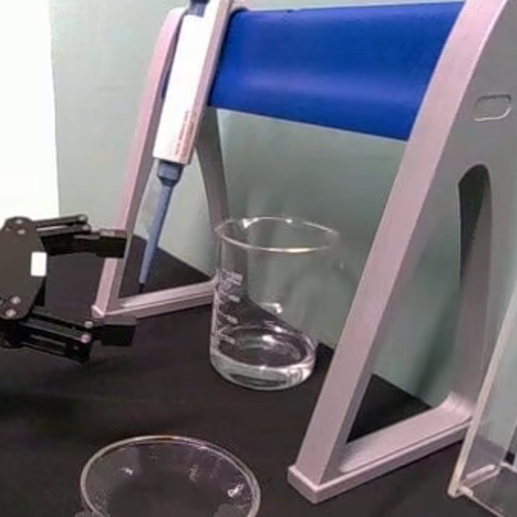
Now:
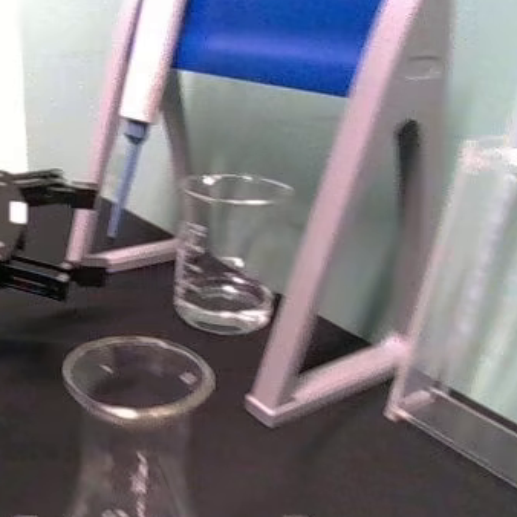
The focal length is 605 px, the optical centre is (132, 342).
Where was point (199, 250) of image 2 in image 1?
[234, 299]
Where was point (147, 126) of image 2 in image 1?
[181, 167]
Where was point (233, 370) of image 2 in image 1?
[272, 432]
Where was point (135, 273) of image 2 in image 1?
[167, 317]
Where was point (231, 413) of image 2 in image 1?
[271, 486]
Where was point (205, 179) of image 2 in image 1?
[243, 222]
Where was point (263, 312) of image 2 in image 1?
[305, 365]
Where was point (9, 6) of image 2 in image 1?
[44, 41]
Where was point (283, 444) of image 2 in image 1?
out of view
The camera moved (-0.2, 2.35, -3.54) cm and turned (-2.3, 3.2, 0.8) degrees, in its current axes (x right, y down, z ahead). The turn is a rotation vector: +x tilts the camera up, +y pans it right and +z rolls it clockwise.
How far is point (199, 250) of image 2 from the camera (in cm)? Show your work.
In image 1: (234, 299)
Lens distortion: small
Without the rotation = (234, 299) rotated by (2.3, -3.2, -0.8) degrees = (199, 274)
Parallax in y = 274 − 250 = 24 px
Pixels from centre = 274 − 342 = -68 px
Depth = (focal length × move down − pixels from centre × move ahead) ÷ parallax = (605 × 2.35 − (-68) × (-3.54)) ÷ 24 = (1421.75 − 240.72) ÷ 24 = 1181.03 ÷ 24 = 49.2 cm
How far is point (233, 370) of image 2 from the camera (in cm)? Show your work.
In image 1: (272, 432)
Lens distortion: small
Without the rotation = (272, 432) rotated by (2.3, -3.2, -0.8) degrees = (237, 405)
Parallax in y = 405 − 370 = 35 px
Pixels from centre = 405 − 342 = 63 px
Depth = (focal length × move down − pixels from centre × move ahead) ÷ parallax = (605 × 2.35 − 63 × (-3.54)) ÷ 35 = (1421.75 − (-223.02)) ÷ 35 = 1644.77 ÷ 35 = 47.0 cm
